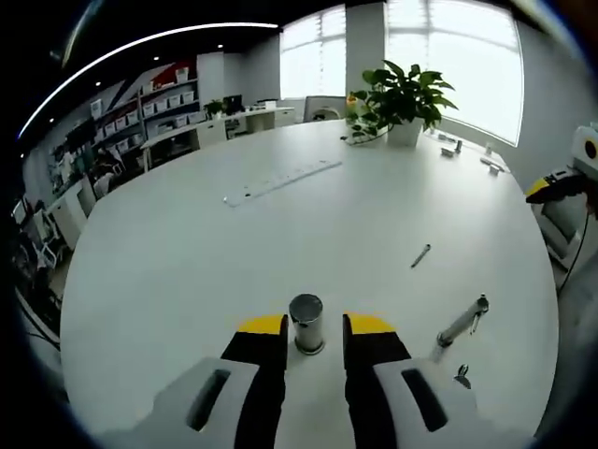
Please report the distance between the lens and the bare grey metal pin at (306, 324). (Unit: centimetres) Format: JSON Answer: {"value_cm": 10.2}
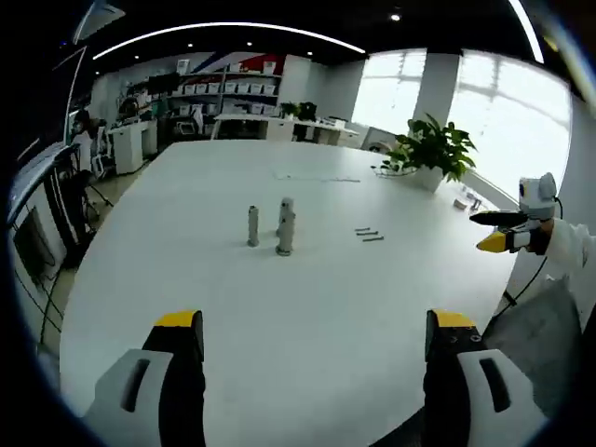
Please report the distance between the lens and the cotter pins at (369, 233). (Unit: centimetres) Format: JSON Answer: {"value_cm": 57.9}
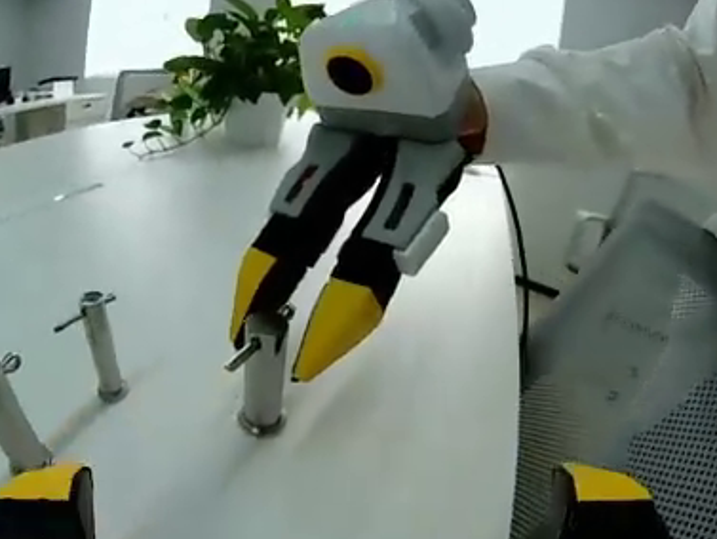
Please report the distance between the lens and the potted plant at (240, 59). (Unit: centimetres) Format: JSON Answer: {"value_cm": 73.9}
